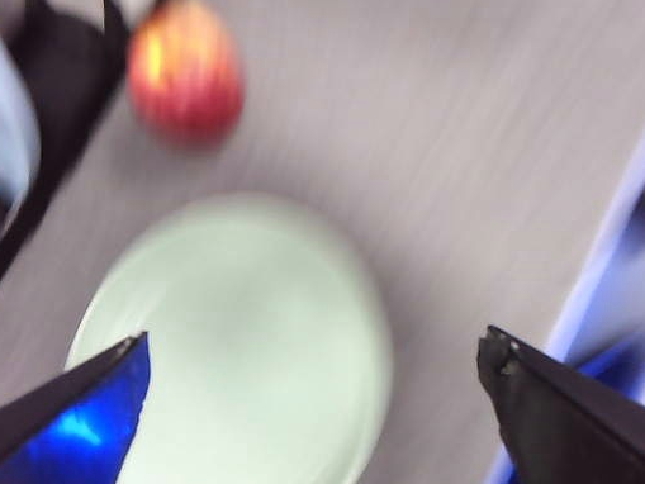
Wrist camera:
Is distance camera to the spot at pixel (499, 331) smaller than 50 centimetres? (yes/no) yes
